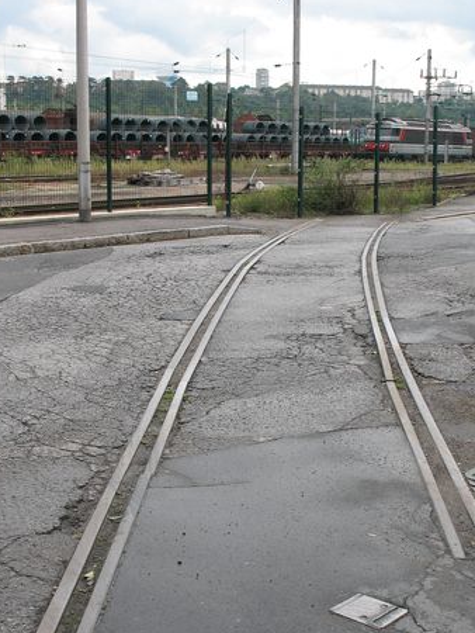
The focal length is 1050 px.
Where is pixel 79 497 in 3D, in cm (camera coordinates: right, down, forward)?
(-92, 105, 610)

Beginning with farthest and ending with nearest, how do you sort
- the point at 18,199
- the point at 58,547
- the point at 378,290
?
1. the point at 18,199
2. the point at 378,290
3. the point at 58,547

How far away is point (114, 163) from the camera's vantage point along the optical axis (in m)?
44.0

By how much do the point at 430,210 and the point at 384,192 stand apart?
7.94ft

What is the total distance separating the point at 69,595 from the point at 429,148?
74.4 meters

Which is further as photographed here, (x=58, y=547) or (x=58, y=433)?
(x=58, y=433)

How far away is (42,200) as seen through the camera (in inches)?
1071

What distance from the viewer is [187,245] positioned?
19.0 metres

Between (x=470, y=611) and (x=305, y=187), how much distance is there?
23017 millimetres

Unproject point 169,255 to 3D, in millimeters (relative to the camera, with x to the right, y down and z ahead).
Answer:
(-1129, -1013, 17485)

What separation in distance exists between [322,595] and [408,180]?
1384 inches

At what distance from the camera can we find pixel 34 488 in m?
6.21

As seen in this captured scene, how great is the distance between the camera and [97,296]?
13.3m

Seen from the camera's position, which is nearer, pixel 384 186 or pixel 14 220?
pixel 14 220

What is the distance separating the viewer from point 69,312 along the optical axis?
12.1 m

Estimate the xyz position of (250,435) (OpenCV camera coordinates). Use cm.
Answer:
(9, 83, 731)

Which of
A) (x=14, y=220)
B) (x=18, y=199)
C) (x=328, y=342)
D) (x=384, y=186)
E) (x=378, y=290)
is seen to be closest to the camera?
(x=328, y=342)

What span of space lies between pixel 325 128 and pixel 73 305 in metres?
59.6

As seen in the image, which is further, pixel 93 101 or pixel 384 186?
pixel 93 101

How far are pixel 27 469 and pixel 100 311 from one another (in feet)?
18.8

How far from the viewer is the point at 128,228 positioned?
68.4 feet

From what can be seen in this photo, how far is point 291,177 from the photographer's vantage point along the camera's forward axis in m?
42.2

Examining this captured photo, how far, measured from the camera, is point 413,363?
9.59 metres
